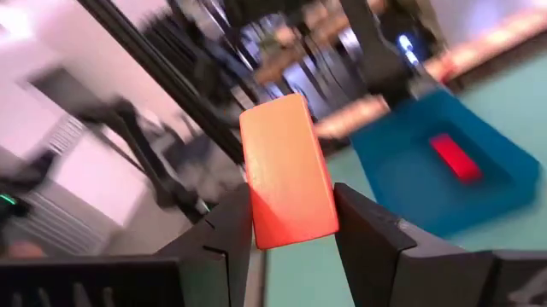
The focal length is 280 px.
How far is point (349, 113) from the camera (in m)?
0.762
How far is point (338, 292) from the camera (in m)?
0.424
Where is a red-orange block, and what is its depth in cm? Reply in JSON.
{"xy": [286, 171], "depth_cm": 10.1}
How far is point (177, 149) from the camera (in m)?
2.620
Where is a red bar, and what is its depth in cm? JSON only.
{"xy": [453, 158], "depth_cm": 44.2}
